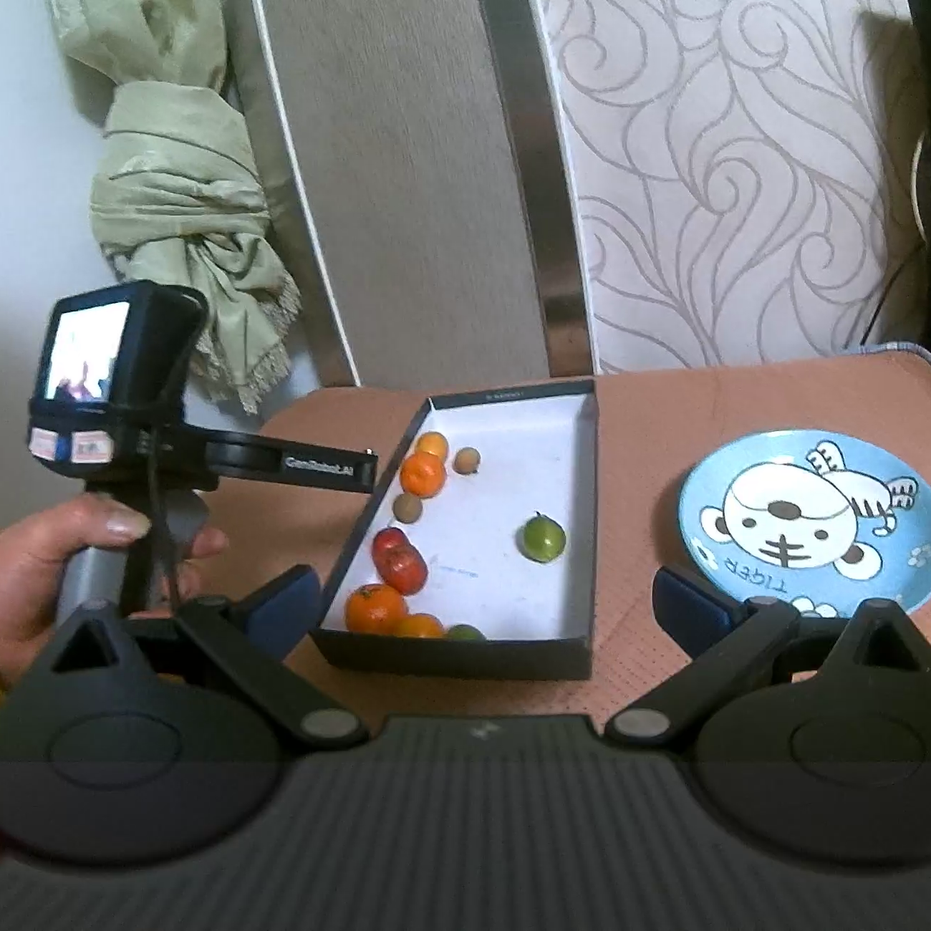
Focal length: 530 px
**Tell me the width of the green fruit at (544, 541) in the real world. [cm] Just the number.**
3.2

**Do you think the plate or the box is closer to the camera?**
plate

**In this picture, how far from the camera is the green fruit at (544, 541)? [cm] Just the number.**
35.7

